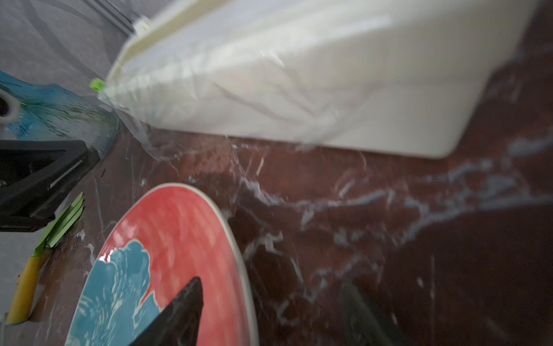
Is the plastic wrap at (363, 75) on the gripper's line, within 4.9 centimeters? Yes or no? No
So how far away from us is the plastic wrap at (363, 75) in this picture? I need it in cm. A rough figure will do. 6
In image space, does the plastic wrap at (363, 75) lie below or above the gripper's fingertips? Above
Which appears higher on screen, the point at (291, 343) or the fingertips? The fingertips
